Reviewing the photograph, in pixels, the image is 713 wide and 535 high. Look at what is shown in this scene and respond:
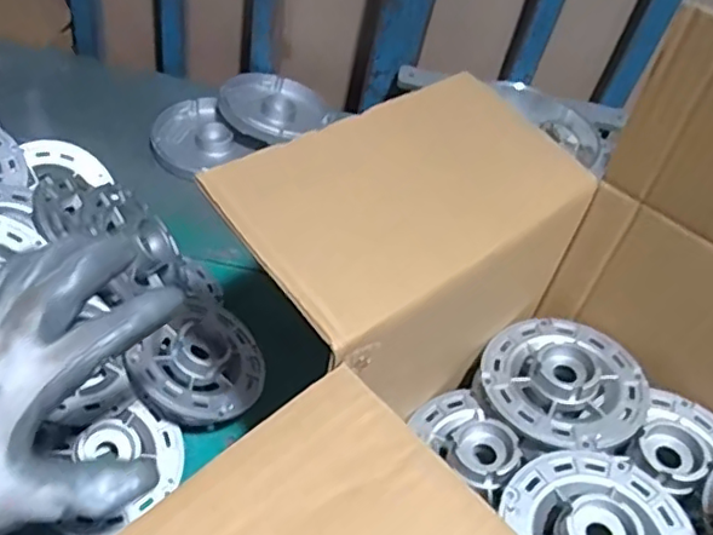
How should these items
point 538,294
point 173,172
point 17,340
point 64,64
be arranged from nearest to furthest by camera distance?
point 17,340 → point 538,294 → point 173,172 → point 64,64

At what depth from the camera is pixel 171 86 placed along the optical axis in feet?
2.71

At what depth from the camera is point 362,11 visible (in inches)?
34.56

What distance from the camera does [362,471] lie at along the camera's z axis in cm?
29.4

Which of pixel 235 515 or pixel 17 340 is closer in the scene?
pixel 235 515

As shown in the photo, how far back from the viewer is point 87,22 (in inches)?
35.25

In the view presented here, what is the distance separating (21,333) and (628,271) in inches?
15.54

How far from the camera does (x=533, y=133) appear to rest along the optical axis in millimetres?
489

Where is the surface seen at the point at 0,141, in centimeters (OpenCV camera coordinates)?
(-30.2, -10.8, 56.3)

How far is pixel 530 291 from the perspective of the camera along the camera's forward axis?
51.1cm

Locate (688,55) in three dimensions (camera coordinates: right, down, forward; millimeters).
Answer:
(186, -119, 397)

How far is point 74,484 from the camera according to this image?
0.31 m

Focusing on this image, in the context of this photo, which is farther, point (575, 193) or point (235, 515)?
point (575, 193)

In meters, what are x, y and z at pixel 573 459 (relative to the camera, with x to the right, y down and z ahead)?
(0.136, 0.121, 0.441)

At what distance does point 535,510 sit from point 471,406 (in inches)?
3.71

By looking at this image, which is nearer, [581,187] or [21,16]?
[581,187]

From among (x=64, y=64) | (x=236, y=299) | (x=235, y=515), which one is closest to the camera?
(x=235, y=515)

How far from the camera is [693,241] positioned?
452 mm

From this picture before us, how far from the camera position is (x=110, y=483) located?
1.040ft

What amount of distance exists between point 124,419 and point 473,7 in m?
0.61

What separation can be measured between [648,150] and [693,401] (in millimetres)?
184

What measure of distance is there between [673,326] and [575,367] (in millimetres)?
73

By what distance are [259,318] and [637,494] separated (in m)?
0.35
